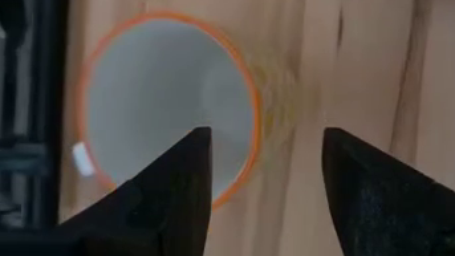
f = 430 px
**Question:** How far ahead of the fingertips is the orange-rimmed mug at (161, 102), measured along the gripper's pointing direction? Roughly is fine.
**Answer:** About 0.09 m.

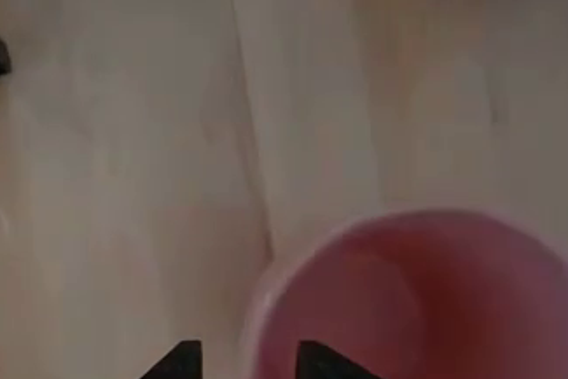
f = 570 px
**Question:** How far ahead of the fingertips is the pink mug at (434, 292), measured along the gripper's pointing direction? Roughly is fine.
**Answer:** About 0.10 m.

